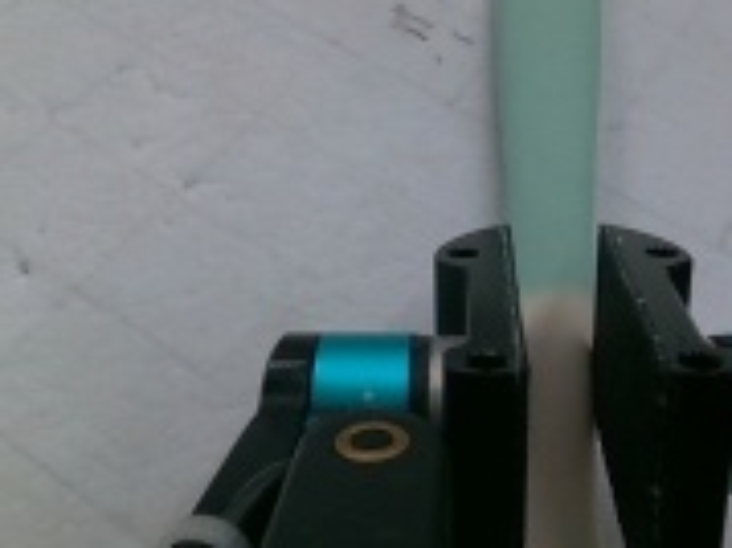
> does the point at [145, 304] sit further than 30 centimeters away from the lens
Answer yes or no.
no
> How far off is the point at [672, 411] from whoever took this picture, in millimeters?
approximately 72 millimeters
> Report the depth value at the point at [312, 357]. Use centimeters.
approximately 8.3 centimeters
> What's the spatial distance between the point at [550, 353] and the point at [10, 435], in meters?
approximately 0.066 meters
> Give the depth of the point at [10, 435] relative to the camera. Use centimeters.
approximately 11.3 centimeters
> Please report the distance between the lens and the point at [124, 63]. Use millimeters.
approximately 146 millimeters
